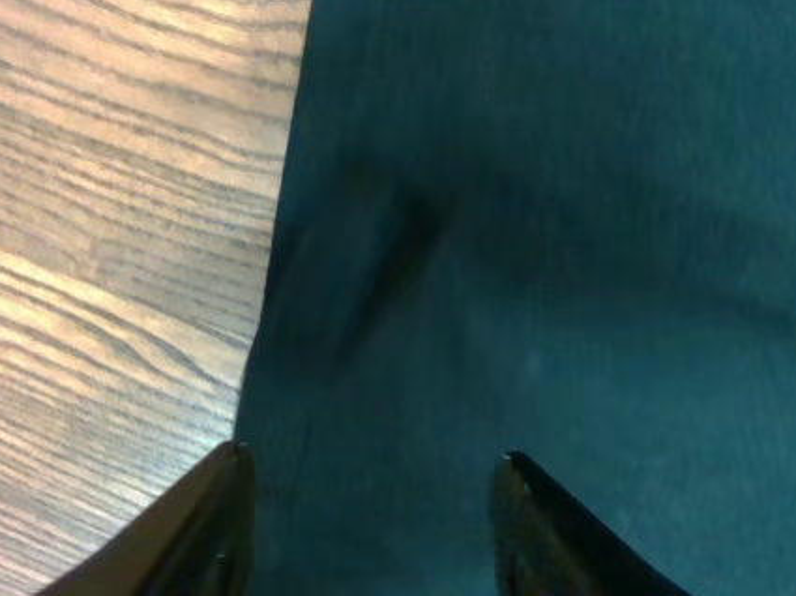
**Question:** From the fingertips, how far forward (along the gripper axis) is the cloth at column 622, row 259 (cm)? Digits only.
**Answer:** 7.0

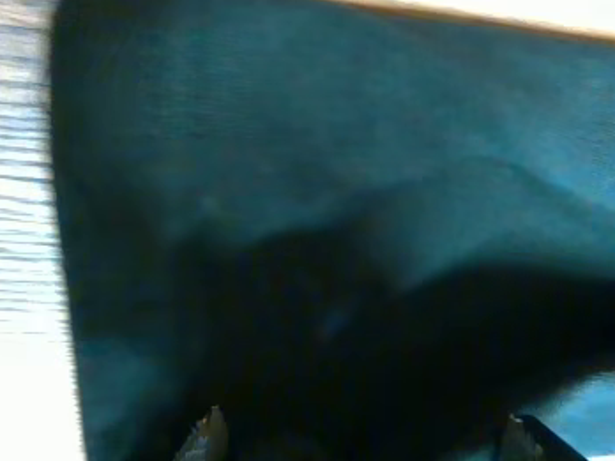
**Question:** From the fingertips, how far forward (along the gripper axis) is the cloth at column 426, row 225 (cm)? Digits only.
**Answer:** 5.1

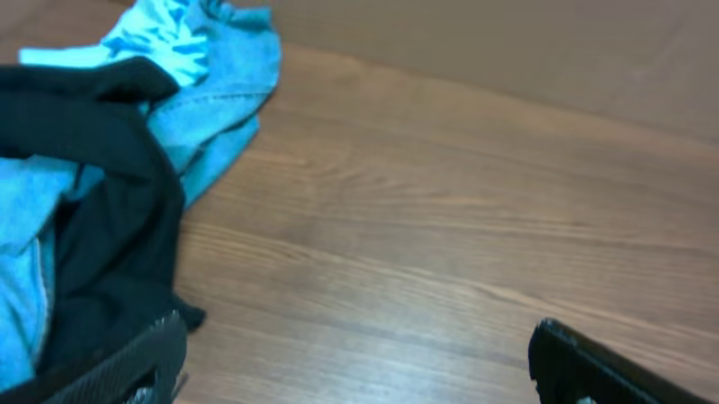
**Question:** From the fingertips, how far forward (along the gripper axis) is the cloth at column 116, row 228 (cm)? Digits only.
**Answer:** 18.2

